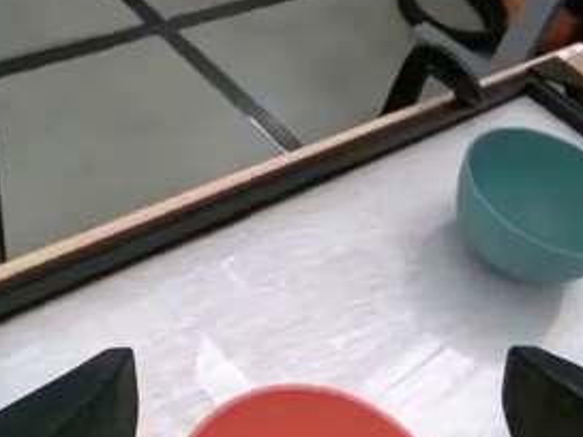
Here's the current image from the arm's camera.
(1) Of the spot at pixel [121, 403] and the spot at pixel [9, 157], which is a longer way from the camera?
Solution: Checking the spot at pixel [121, 403] against the spot at pixel [9, 157], the farther from the camera turns out to be the spot at pixel [9, 157].
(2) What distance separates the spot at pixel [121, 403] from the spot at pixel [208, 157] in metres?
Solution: The spot at pixel [208, 157] lies at a distance from the spot at pixel [121, 403] of about 1.82 metres.
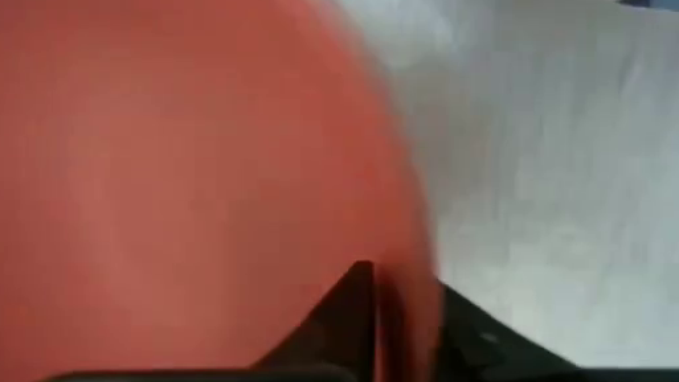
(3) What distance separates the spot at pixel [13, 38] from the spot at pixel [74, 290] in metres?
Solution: The spot at pixel [74, 290] lies at a distance from the spot at pixel [13, 38] of about 0.08 metres.
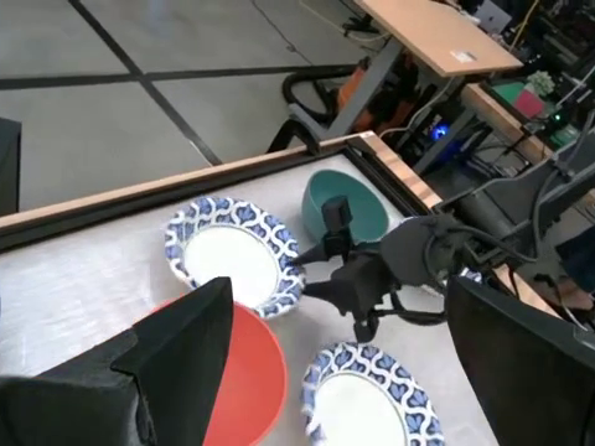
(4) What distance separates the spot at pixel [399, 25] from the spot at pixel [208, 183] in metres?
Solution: The spot at pixel [208, 183] lies at a distance from the spot at pixel [399, 25] of about 2.04 metres.
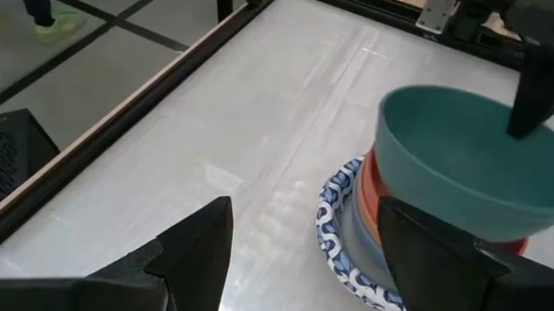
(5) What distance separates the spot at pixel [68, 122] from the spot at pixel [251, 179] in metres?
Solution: The spot at pixel [251, 179] lies at a distance from the spot at pixel [68, 122] of about 1.41 metres.
